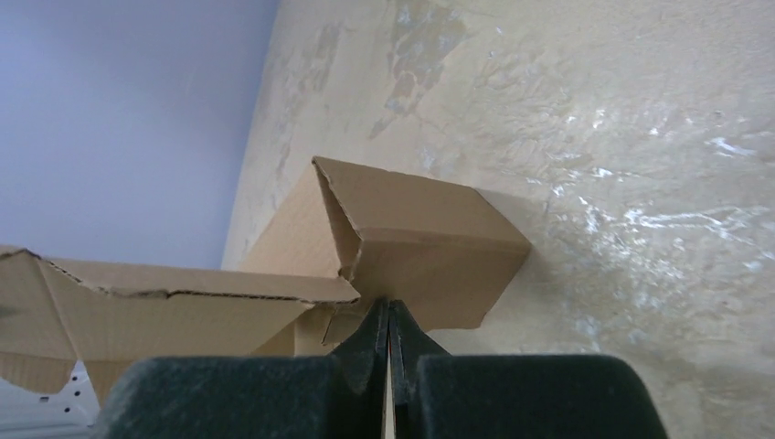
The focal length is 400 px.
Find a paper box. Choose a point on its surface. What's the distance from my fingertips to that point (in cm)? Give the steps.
Where the fingertips would meet: pixel (389, 295), depth ≈ 14.8 cm
Paper box: pixel (405, 233), depth ≈ 14.1 cm
Forward = object depth − fingertip depth = 14.1 − 14.8 = -0.7 cm
Right of the fingertips ≈ 0.6 cm
Down from the fingertips ≈ -2.3 cm
Total distance = √(forward² + right² + down²) = √((-0.7)² + 0.6² + (-2.3)²) = 2.5 cm
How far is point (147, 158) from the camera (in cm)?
72.4
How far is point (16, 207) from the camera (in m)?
0.655
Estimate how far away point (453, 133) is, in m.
0.235
